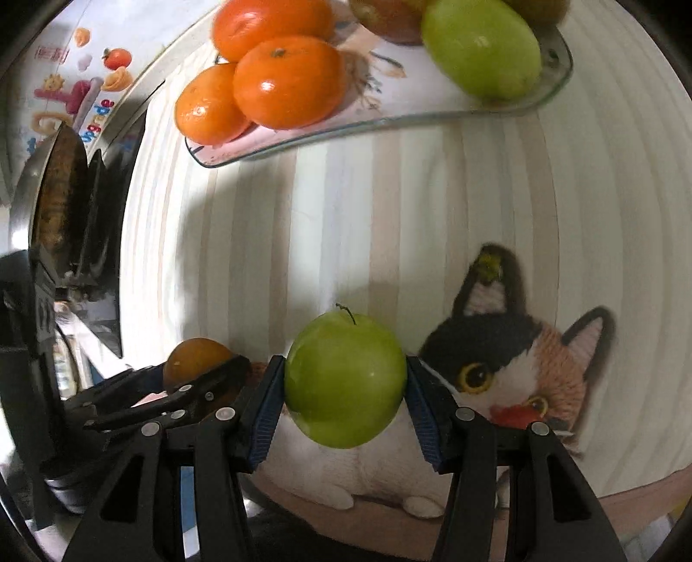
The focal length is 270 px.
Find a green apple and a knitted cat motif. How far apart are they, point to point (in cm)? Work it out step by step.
Green apple: at (345, 381), depth ~ 9.4 cm
Knitted cat motif: at (519, 368), depth ~ 10.9 cm
Difference in the image plane ~ 8.8 cm
Depth difference = 10.9 - 9.4 = 1.5 cm
Straight-line distance = sqrt(difference in the image plane**2 + depth difference**2) = sqrt(8.8**2 + 1.5**2) = 8.9 cm
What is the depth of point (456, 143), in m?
0.12
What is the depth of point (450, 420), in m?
0.07
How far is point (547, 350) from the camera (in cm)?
10.3
